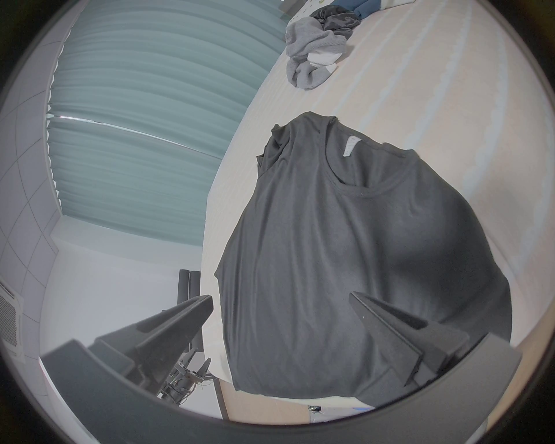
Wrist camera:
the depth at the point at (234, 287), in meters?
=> 0.377
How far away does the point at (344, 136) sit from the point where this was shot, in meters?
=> 0.195
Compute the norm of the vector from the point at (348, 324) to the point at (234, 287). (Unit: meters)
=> 0.317
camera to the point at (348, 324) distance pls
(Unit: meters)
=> 0.132
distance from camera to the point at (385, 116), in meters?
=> 0.147
